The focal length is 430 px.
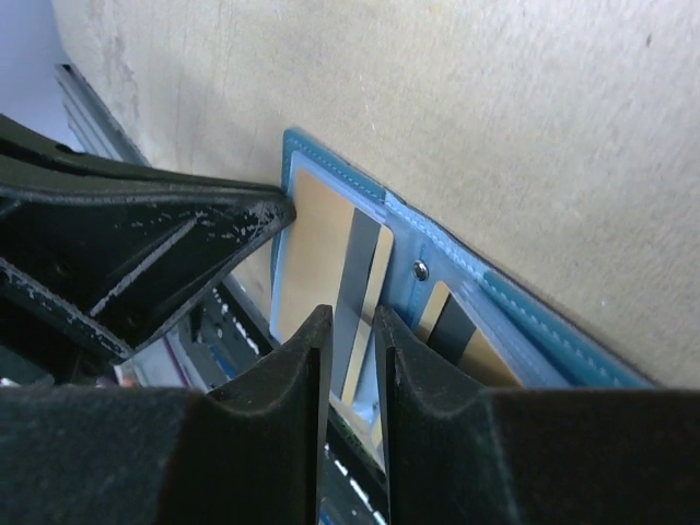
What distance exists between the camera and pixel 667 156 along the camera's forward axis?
0.249 feet

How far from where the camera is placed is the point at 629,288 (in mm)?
88

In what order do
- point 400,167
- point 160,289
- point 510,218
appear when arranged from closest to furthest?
point 510,218, point 400,167, point 160,289

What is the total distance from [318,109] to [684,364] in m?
0.127

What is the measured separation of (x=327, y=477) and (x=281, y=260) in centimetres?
12.8

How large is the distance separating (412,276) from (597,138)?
0.066m

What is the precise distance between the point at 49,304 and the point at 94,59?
333 mm

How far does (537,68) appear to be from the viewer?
8.9cm

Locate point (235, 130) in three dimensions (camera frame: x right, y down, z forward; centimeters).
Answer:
(-5.8, -6.6, 20.5)

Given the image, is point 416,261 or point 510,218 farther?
point 416,261

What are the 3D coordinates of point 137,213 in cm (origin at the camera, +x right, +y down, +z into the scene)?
(-7.5, -1.9, 14.6)

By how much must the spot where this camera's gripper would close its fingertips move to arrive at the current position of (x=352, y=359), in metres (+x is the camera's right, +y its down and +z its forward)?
(-0.001, 0.022, 0.027)

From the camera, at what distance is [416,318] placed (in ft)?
0.460

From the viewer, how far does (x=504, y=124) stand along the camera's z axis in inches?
3.87

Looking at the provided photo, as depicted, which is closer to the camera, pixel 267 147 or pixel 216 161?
pixel 267 147

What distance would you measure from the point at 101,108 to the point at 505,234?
465 millimetres

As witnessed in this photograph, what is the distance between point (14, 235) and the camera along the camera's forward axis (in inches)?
5.29

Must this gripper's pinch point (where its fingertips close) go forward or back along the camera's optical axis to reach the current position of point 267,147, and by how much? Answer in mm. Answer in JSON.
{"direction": "forward", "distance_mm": 36}

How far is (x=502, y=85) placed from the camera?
0.314ft

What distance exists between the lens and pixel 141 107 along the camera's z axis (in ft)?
1.015

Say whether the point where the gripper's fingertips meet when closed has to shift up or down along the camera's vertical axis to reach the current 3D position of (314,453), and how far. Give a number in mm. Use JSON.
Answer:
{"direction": "down", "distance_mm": 22}

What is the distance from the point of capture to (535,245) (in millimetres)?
101

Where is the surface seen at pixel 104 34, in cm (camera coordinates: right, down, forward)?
(-19.5, -18.0, 32.6)

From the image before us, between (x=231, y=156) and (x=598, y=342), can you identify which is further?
(x=231, y=156)

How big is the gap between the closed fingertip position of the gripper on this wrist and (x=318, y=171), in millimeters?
53

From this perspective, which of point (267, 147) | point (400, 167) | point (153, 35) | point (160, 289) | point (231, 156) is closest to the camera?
point (400, 167)
